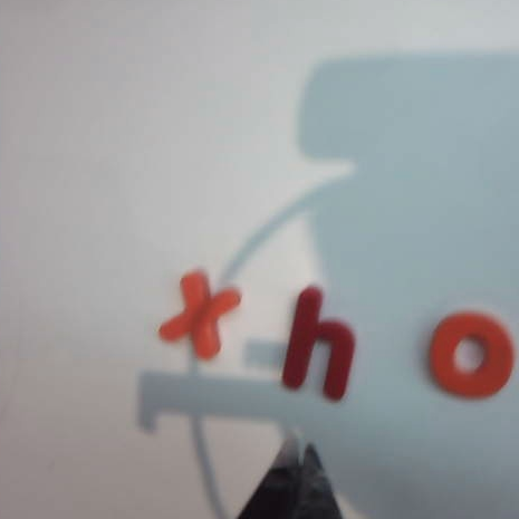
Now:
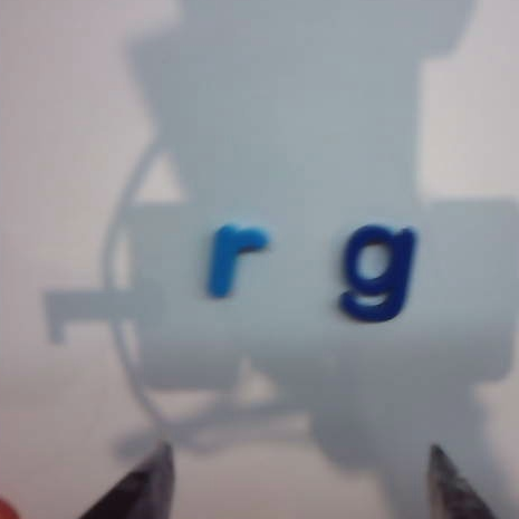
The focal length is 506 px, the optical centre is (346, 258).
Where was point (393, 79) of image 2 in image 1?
out of view
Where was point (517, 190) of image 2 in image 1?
out of view
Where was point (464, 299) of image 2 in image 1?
out of view
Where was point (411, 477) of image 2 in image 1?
out of view
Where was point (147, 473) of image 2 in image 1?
on the gripper
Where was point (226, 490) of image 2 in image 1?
out of view
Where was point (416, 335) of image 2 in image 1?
out of view
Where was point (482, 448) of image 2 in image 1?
out of view
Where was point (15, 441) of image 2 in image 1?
out of view
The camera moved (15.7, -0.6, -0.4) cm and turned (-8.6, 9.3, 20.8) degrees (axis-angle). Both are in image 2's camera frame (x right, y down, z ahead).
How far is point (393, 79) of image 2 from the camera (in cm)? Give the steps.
Match in image 1: out of view, so can't triangulate
Estimated depth ~ 16.0 cm
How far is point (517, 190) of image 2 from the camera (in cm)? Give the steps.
Match in image 1: out of view, so can't triangulate
Estimated depth ~ 17.1 cm
